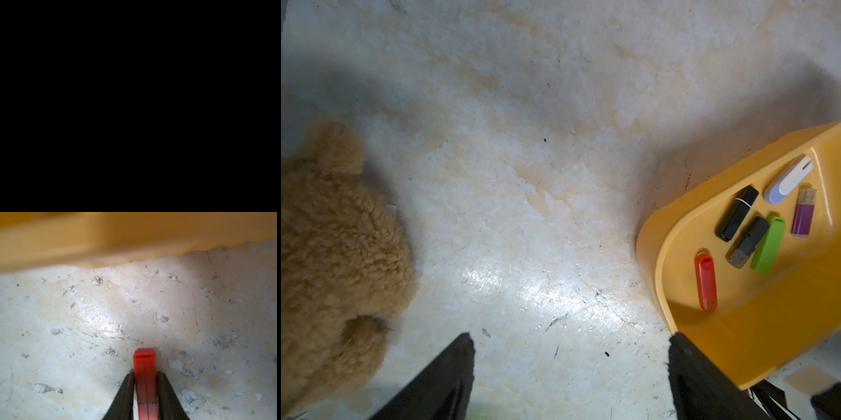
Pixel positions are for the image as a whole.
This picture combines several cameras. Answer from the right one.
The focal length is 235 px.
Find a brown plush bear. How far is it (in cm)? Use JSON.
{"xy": [317, 254], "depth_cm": 13.1}
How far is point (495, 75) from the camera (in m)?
0.19
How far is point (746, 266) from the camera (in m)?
0.26
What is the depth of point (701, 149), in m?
0.23
